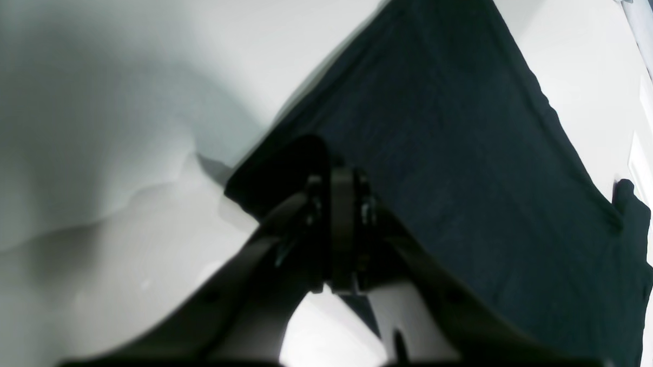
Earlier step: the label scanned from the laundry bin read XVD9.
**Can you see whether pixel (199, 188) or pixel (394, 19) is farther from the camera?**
pixel (394, 19)

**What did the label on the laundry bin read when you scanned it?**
The label on the laundry bin read XVD9.

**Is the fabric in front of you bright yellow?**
No, the fabric is very dark, close to black or dark navy.

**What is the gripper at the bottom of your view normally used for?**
Grasping and holding objects

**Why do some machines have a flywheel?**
A flywheel stores rotational energy and helps keep a machine's speed steady.

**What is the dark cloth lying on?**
The dark cloth is lying on a pale, smooth surface.

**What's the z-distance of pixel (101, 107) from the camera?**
158 mm

